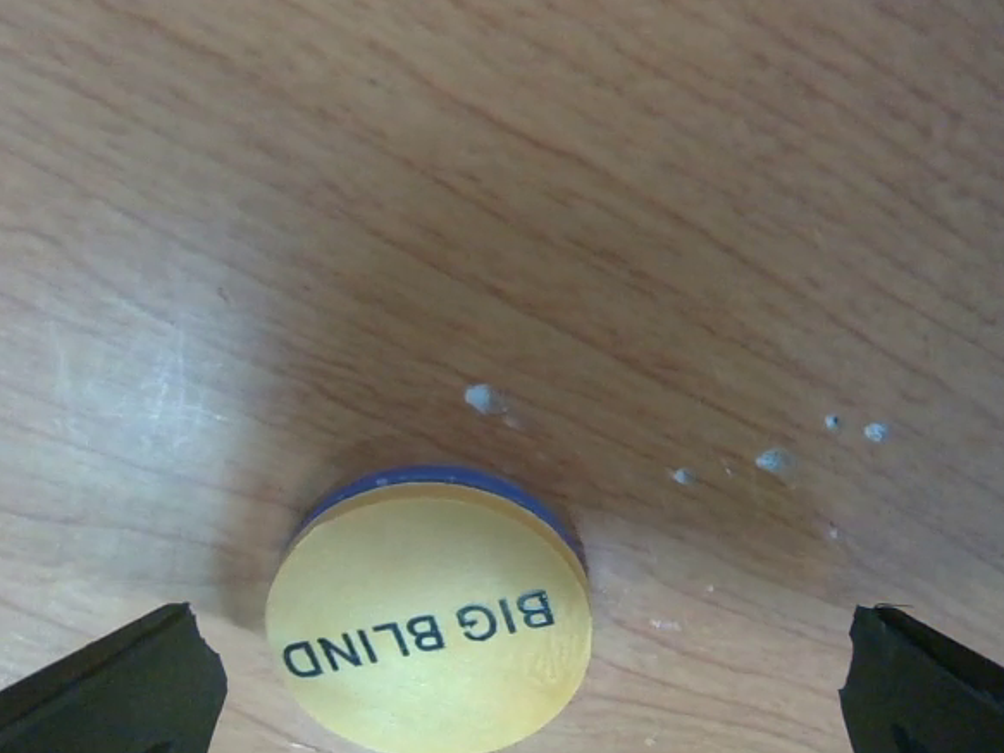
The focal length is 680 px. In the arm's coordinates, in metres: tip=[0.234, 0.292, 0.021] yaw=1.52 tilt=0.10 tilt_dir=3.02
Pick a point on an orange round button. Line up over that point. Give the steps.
Orange round button: at (431, 619)
Going straight down, the gripper lands at: (528, 635)
Gap right in the image ≈ -0.013 m
Gap up in the image ≈ 0.002 m
Image right, in the arm's axes = (cos(yaw), sin(yaw)) = (cos(1.52), sin(1.52)) = (0.051, 0.999)
Image up, in the arm's axes = (-sin(yaw), cos(yaw)) = (-0.999, 0.051)
Move = gap right × image right + gap up × image up = -0.013 × (0.051, 0.999) + 0.002 × (-0.999, 0.051) = (-0.003, -0.013) m
New position = tip + move = (0.234, 0.292) + (-0.003, -0.013) = (0.231, 0.279) m
Length of the move = √((-0.003)² + (-0.013)²) = 0.013 m
Lined up already (within 0.02 m)? 0.013 < 0.02, so yes
